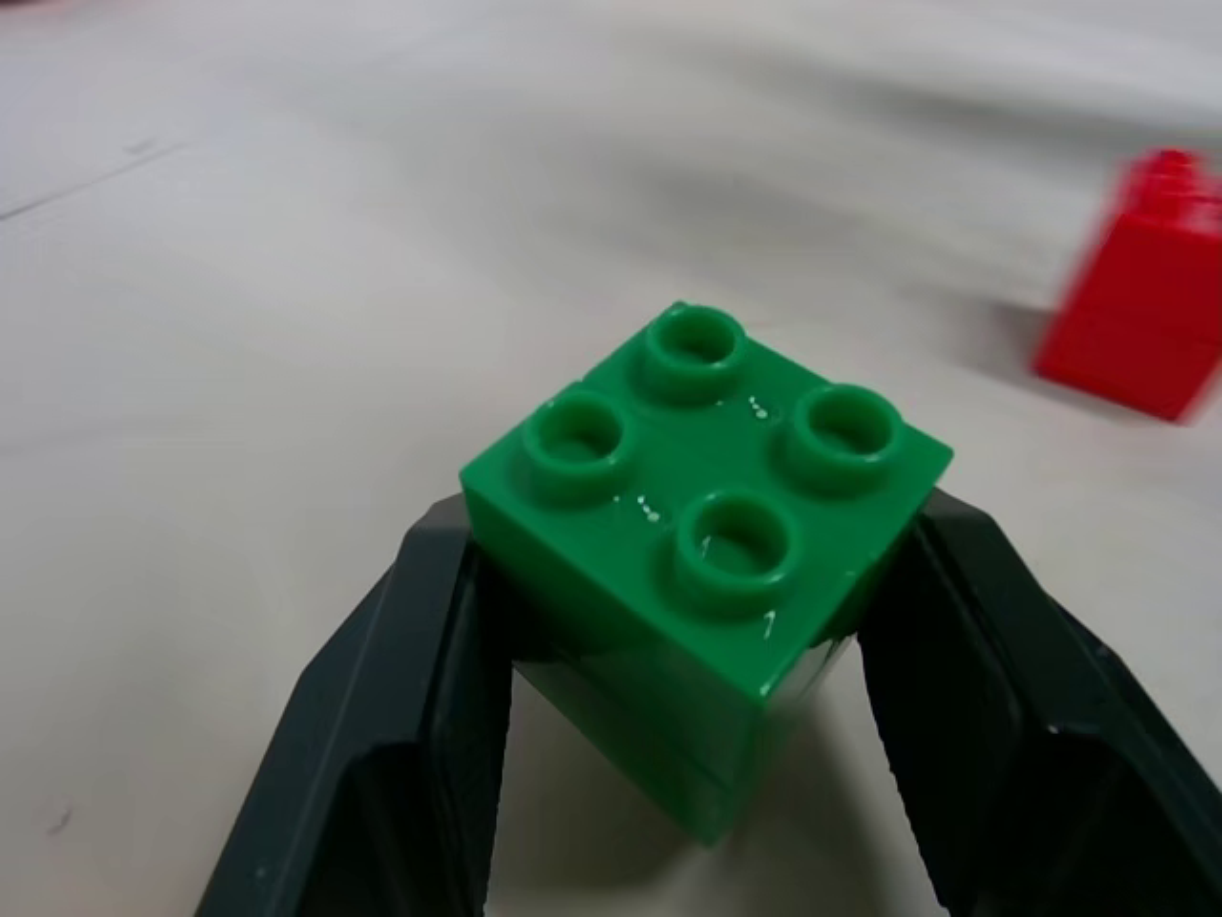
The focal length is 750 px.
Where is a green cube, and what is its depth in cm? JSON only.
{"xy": [697, 514], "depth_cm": 6.8}
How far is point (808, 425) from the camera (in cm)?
7.6
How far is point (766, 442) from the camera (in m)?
0.077
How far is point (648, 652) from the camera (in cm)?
6.8
